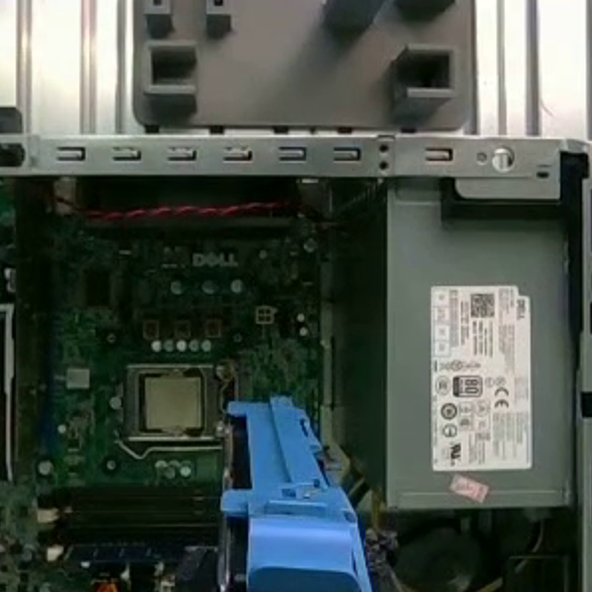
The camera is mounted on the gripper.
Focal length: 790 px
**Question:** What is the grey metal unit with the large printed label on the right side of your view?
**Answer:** It is a computer power supply.

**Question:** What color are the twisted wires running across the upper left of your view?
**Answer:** The twisted wires look red and black.

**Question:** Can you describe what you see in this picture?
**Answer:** I see the inside of an open desktop computer, with a green Dell circuit board on the left, a labelled grey metal power supply on the right and a blue plastic part at the bottom centre.

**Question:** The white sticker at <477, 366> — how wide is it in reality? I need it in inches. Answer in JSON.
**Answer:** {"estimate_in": 1.7}

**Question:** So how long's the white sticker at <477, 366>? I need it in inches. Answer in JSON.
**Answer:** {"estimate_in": 3.1}

